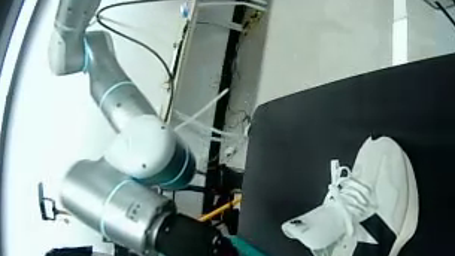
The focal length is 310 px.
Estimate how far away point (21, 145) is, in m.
2.421
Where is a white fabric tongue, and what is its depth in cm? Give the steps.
Location: (319, 228)
Edges: (308, 213), (324, 247)
Size in the image = sqrt((324 - 308)^2 + (247 - 213)^2) = 38 px
Real size: about 4.7 cm
Distance from the camera = focal length * real size / size in the image = 310 * 4.7 / 38 = 38.3 cm
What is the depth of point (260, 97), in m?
2.787
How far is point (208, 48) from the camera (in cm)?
347.8
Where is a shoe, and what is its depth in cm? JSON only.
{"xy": [355, 232], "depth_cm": 39.0}
